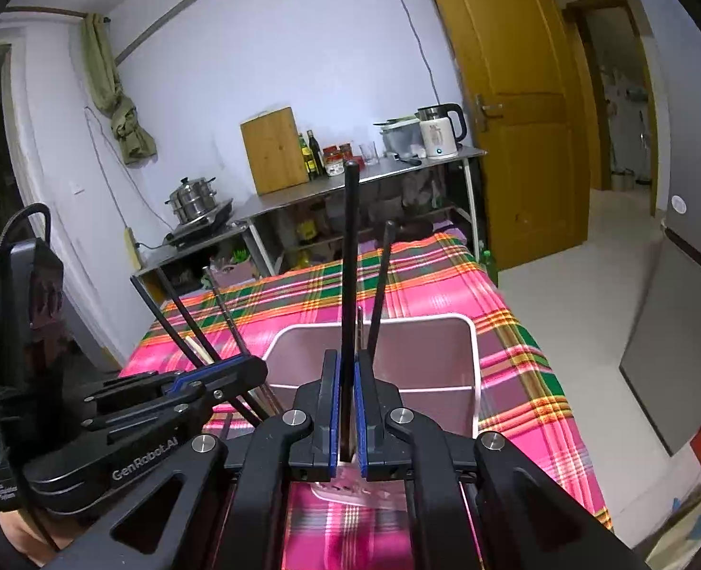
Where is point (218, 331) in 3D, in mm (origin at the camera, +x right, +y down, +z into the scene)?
(-252, 89, 518)

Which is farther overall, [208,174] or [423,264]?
[208,174]

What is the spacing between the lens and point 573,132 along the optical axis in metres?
1.130

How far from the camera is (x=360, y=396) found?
9.0 cm

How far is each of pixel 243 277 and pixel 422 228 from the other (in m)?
0.891

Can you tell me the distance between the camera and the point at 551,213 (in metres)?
1.376

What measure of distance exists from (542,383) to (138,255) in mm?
1703

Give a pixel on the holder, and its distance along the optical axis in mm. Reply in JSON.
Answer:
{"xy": [469, 347], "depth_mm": 170}

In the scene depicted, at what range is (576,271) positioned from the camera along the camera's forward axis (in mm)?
1338

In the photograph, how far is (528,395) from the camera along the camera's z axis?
239 mm

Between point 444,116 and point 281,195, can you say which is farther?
point 281,195

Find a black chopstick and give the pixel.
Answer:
(350,252)

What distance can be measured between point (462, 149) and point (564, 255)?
38.43 inches

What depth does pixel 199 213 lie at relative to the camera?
1.311 metres

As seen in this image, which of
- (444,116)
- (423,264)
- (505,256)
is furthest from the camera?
(505,256)

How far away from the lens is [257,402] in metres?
0.185

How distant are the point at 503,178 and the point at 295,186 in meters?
1.091

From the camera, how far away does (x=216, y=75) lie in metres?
1.217

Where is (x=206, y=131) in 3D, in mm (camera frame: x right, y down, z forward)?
(-827, -888, 1379)
